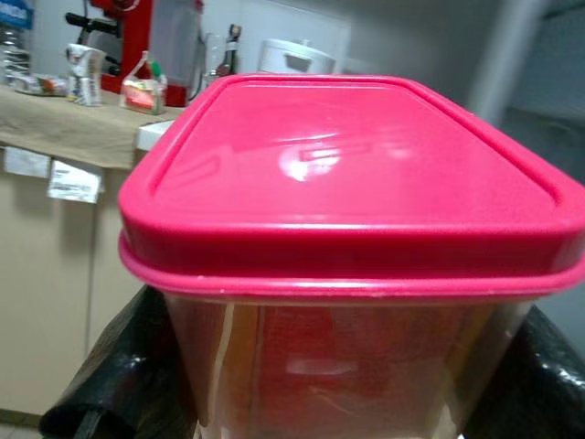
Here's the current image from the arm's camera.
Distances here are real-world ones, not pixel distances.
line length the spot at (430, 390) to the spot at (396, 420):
1 centimeter
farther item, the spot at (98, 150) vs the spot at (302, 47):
The spot at (302, 47)
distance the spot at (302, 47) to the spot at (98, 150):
48 centimeters
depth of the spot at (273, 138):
7 centimeters
